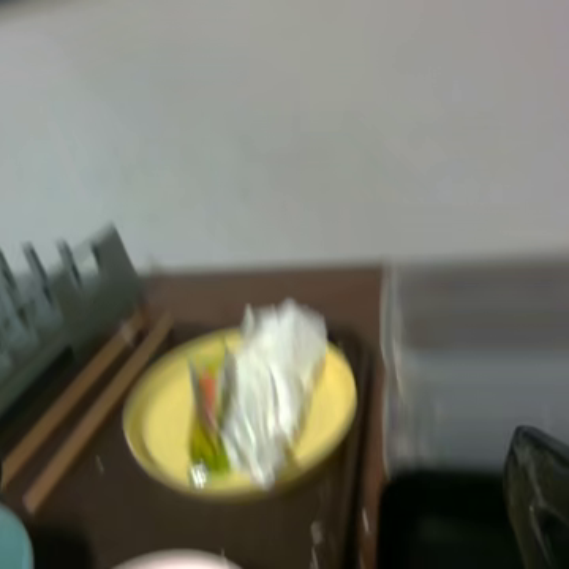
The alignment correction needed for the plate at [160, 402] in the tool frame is 7.5 centimeters left and 20.7 centimeters down.
